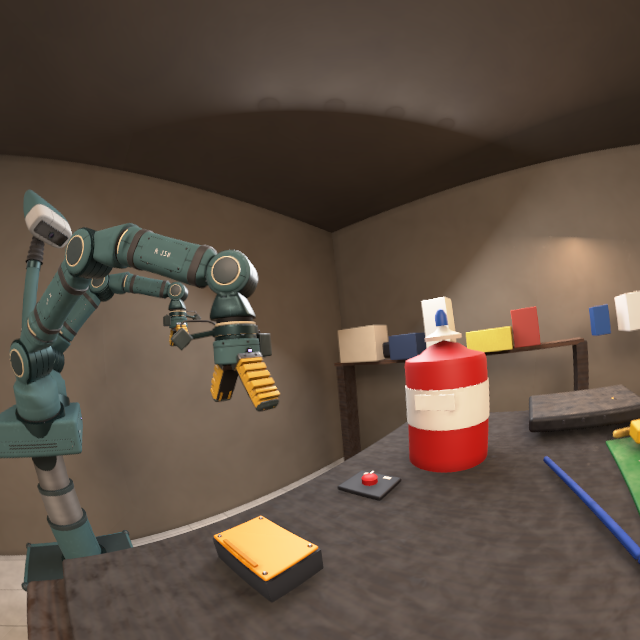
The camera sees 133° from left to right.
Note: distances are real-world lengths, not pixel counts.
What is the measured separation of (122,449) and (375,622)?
5.566 feet

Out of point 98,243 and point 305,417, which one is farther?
point 305,417

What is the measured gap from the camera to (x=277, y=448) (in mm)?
2154

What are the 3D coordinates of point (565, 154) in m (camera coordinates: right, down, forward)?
(2.063, -1.391, 1.356)

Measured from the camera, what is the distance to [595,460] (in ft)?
1.44

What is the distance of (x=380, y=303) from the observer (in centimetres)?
270.7

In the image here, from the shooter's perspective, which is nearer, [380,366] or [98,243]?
[98,243]

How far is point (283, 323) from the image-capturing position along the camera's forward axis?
2.42 metres

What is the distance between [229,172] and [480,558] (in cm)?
234.3

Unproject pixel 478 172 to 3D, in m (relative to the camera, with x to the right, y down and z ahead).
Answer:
(1.368, -1.273, 1.875)

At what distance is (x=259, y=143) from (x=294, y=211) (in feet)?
3.40

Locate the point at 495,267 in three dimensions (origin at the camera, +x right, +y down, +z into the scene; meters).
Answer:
(1.455, -0.435, 1.945)

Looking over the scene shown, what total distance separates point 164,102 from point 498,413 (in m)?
2.41

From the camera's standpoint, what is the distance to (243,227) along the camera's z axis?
7.268ft

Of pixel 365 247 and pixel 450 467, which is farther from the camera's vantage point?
pixel 365 247

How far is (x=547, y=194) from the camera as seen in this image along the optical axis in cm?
157.2

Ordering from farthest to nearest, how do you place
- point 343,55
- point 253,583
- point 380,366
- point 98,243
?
point 380,366, point 343,55, point 98,243, point 253,583

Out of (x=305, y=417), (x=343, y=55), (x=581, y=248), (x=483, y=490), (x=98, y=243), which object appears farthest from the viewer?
(x=305, y=417)

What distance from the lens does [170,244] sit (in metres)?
0.39

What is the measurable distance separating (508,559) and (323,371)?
2.46 metres

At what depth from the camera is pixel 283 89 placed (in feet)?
3.59

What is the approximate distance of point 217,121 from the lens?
4.103 ft

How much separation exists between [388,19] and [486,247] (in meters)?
1.87
